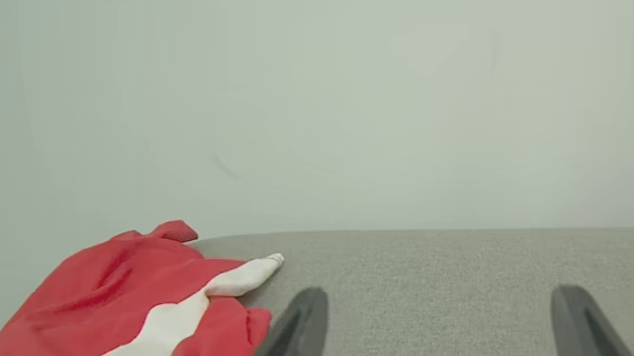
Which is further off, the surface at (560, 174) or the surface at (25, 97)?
The surface at (25, 97)
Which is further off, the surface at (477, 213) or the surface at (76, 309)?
The surface at (477, 213)
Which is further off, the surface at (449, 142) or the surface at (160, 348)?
The surface at (449, 142)
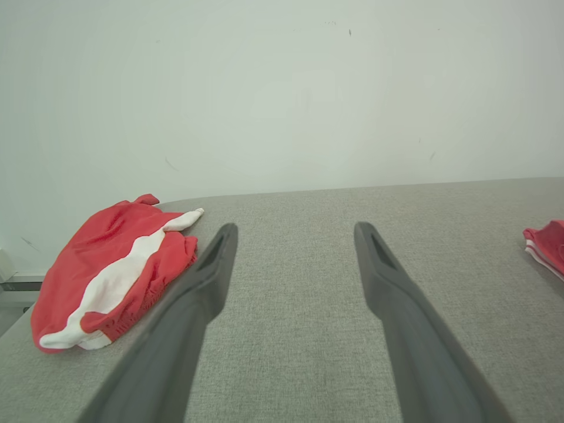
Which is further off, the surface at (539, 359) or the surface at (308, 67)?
The surface at (308, 67)
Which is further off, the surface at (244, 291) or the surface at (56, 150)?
The surface at (56, 150)
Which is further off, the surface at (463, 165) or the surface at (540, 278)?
The surface at (463, 165)
